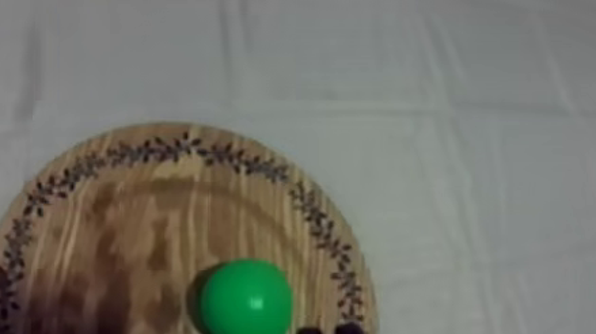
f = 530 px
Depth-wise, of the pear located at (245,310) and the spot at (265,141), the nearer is the pear located at (245,310).
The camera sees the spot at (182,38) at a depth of 526 mm.
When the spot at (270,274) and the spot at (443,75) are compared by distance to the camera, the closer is the spot at (270,274).
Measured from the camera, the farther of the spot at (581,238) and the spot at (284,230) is the spot at (581,238).
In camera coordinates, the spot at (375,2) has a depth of 625 mm.
